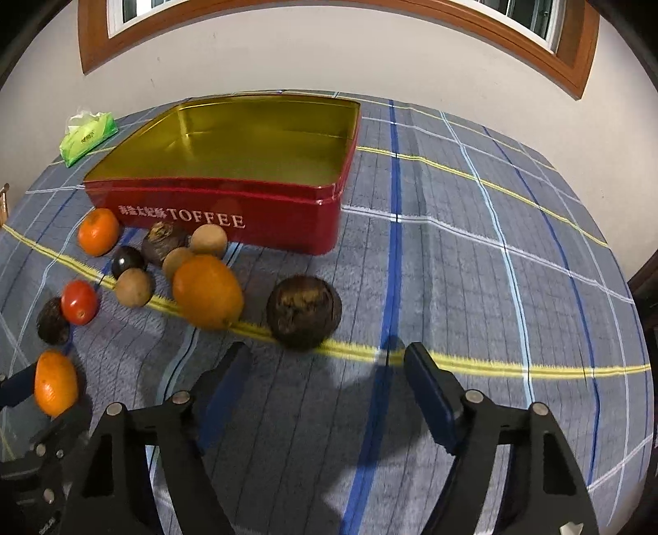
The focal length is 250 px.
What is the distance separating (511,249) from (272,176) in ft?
0.738

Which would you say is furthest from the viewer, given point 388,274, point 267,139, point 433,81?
point 433,81

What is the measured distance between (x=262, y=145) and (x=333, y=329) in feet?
0.716

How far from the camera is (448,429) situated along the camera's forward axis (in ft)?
0.205

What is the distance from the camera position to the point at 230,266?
0.151 m

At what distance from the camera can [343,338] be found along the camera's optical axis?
0.428 ft

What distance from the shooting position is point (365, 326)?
0.135m

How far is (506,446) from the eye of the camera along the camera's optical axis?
0.094 meters

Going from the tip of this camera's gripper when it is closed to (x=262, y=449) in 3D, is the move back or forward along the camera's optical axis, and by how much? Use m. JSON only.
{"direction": "back", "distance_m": 0.034}

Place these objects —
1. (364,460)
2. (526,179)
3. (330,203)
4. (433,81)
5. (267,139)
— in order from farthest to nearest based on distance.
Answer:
(433,81) > (526,179) > (267,139) > (330,203) > (364,460)

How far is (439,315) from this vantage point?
14.0 centimetres

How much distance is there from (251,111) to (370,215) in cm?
19.6

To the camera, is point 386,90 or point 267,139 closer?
point 267,139

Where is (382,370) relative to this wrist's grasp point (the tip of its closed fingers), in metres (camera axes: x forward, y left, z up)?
(-0.008, -0.028, -0.010)

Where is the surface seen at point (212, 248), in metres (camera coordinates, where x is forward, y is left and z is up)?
(0.137, 0.067, 0.018)

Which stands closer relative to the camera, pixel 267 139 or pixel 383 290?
pixel 383 290

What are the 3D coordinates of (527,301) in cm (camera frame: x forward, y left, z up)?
(15.1, -15.7, -1.8)

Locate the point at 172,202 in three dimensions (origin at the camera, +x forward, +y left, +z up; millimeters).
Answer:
(135, 99, 49)

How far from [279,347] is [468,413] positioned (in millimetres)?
93

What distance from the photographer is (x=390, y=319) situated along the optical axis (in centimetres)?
13.8

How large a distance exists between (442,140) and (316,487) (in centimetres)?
39.9

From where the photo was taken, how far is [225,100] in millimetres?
225

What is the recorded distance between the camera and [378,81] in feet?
1.484

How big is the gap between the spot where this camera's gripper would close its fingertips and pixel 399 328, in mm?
40

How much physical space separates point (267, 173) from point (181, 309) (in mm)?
149

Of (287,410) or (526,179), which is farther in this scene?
(526,179)

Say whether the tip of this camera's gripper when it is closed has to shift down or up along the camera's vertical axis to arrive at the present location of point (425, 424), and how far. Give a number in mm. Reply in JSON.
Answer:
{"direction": "down", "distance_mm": 37}
